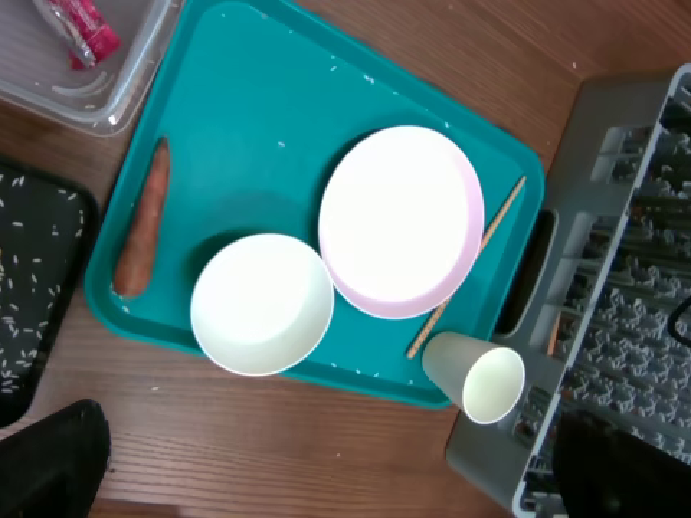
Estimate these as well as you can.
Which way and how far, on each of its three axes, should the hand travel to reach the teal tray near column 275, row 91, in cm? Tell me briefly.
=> Head 4.9 centimetres to the left, 2.7 centimetres up and 35.2 centimetres forward.
